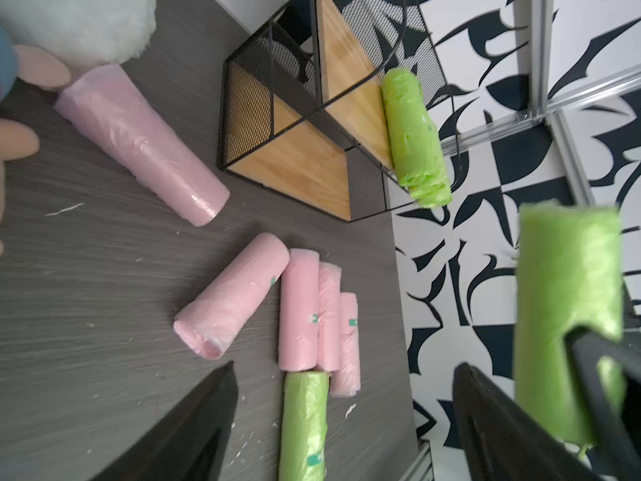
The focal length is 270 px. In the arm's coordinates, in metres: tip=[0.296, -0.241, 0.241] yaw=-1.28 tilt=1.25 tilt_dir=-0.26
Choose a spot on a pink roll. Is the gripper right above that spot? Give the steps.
Pink roll: at (101, 104)
Spot straight below the gripper: (89, 381)
Gap right in the picture ≈ -0.068 m (measured parallel to the ground, though from here the point appears right of the landing spot)
Gap up in the picture ≈ 0.174 m
Picture right, in the arm's axes = (cos(yaw), sin(yaw)) = (cos(-1.28), sin(-1.28)) = (0.287, -0.958)
Picture up, in the arm's axes = (-sin(yaw), cos(yaw)) = (0.958, 0.287)
Move = gap right · picture right + gap up · picture up = -0.068 · (0.287, -0.958) + 0.174 · (0.958, 0.287) = (0.147, 0.115) m
New position = tip + move = (0.296, -0.241) + (0.147, 0.115) = (0.443, -0.126) m
Distance to move = √(0.147² + 0.115²) = 0.187 m
Lined up (within 0.02 m)? 0.187 ≥ 0.02, so no
